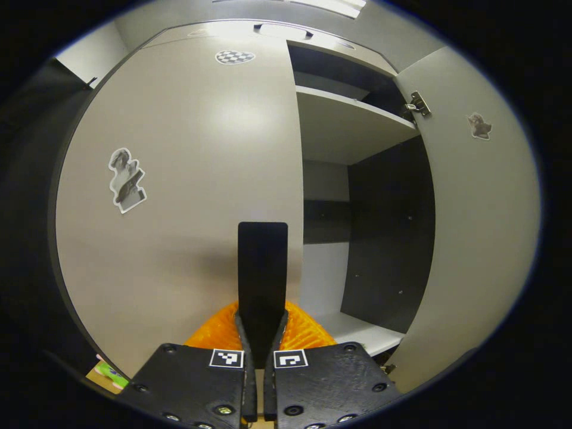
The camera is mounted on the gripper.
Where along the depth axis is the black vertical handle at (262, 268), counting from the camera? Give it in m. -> The depth is 0.105 metres.
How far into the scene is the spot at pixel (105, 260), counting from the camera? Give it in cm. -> I'd say 10.1 centimetres.
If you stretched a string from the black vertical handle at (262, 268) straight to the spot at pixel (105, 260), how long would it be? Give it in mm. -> Somewhere around 137 millimetres.
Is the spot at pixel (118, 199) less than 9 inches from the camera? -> yes
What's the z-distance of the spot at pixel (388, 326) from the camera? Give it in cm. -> Depth: 30.1 centimetres.
